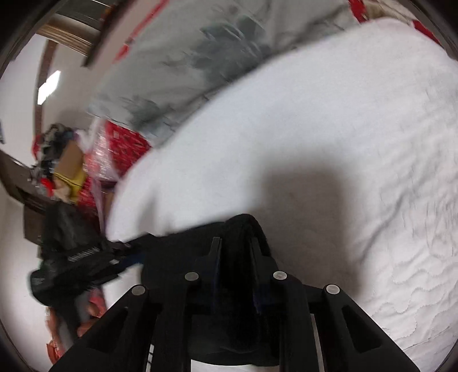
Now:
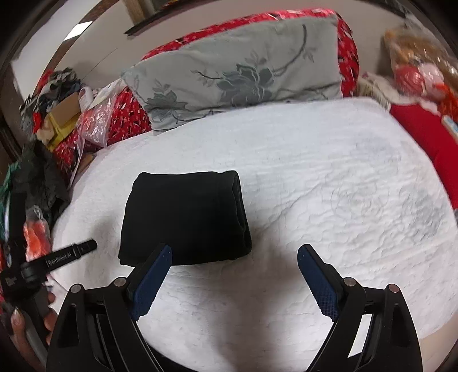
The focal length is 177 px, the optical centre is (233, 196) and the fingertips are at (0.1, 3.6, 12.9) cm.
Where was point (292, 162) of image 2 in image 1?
[347, 155]
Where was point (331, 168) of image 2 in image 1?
[414, 152]
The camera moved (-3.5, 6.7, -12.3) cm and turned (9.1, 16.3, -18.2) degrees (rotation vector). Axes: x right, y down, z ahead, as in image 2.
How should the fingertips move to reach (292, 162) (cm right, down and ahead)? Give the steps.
Same point in image 1: (347, 155)
Lens distortion: significant, but it mostly cancels in the depth
Corrected for the turn = (347, 155) rotated by (-9.1, -16.3, 18.2) degrees = (287, 212)
Disparity in y = 212 - 162 = 50 px
Pixels from centre = 212 - 196 = 16 px
Depth = (focal length * move down - pixels from centre * move ahead) / disparity = (177 * 6.7 - 16 * (-12.3)) / 50 = (1185.9 - (-196.8)) / 50 = 1382.7 / 50 = 27.7 cm
Right of the camera: about 9.8 cm
Down from the camera: about -5.6 cm
Offset = (right, down, depth) - fingertips = (9.8, -5.6, 27.7) - (0.1, 3.6, 12.9) = (9.7, -9.2, 14.8) cm
Between the fingers? no
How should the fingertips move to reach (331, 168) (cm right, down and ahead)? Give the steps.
Same point in image 1: (414, 152)
Lens distortion: too large to triangulate
Depth: about 24.4 cm
Right of the camera: about 15.4 cm
Down from the camera: about -4.4 cm
Offset = (right, down, depth) - fingertips = (15.4, -4.4, 24.4) - (0.1, 3.6, 12.9) = (15.3, -8.0, 11.5) cm
Between the fingers? no
